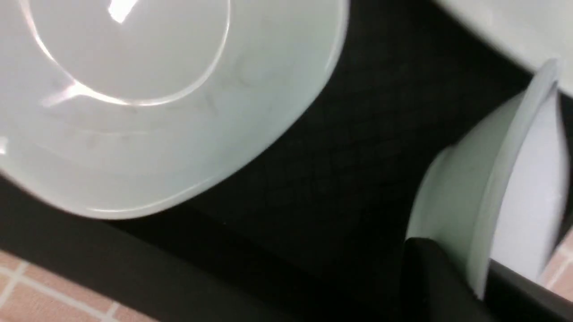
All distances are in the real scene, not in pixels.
The segment joining the point at (235, 150) and the point at (216, 139) has a length of 0.9 cm.
The point at (235, 150) and the point at (422, 164) differ in depth, and the closer of them is the point at (235, 150).
Taking depth into account, the point at (422, 164) and the point at (372, 76) are 4.9 cm apart.
